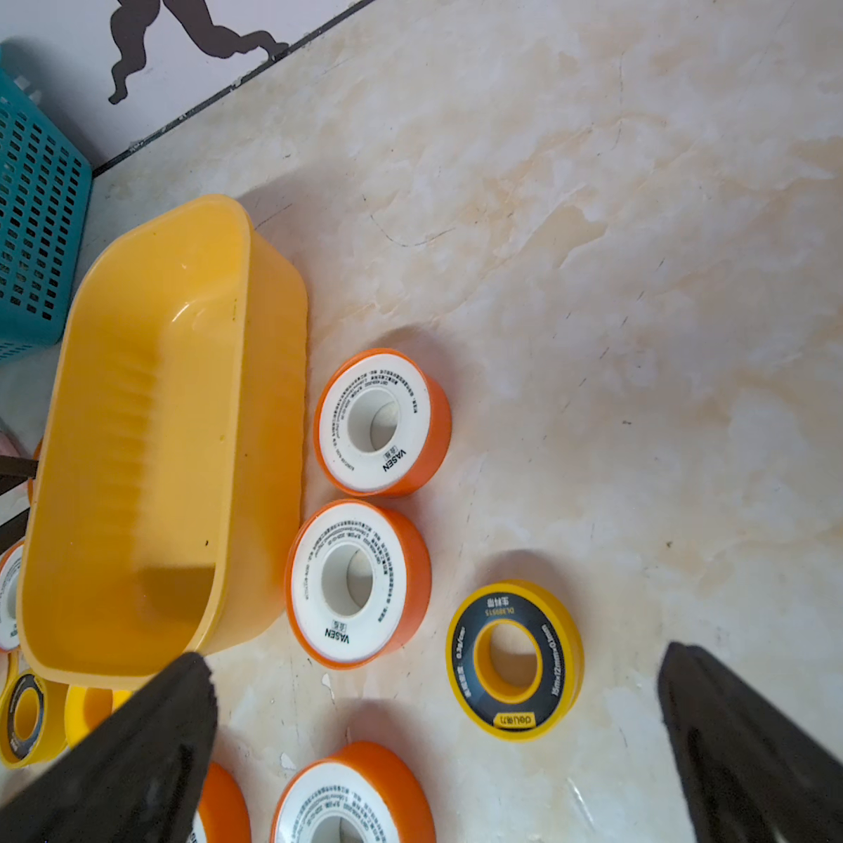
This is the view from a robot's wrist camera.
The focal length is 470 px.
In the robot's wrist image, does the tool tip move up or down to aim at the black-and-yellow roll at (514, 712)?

down

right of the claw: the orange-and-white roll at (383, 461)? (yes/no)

No.

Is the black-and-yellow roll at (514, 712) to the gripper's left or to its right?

right

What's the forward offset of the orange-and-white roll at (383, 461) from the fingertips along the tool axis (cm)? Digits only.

13.7

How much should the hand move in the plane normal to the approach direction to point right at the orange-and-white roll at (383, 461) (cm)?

3.1 left, 4.0 down

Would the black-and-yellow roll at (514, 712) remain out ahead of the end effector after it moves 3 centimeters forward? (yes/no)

Yes.

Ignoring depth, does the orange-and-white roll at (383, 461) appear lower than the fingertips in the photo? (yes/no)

No.

